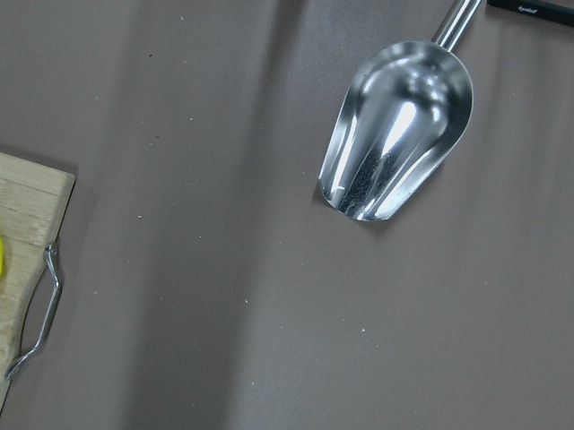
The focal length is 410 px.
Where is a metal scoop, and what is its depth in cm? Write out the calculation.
Position in the image: (407, 105)
Edge pixels: (350, 84), (466, 128)
Size in the image = √((466 - 350)² + (128 - 84)²) = 124 px
Actual size ≈ 9.7 cm
Distance from the camera = focal length × actual size / size in the image = 410 × 9.7 / 124 = 32.1 cm
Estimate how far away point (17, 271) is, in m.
0.341
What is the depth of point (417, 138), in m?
0.337
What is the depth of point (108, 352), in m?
0.355
